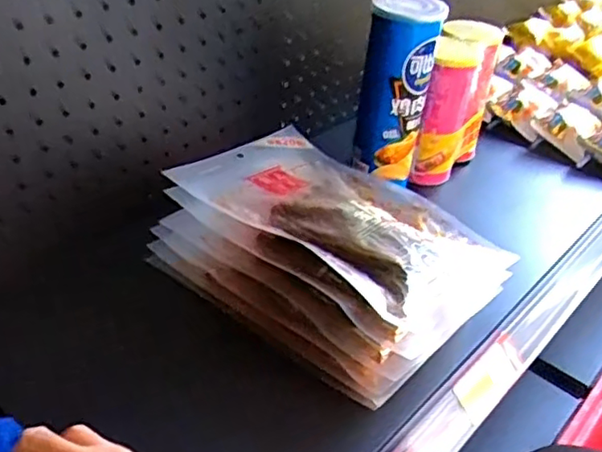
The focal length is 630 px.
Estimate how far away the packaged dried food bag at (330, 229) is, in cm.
54.5
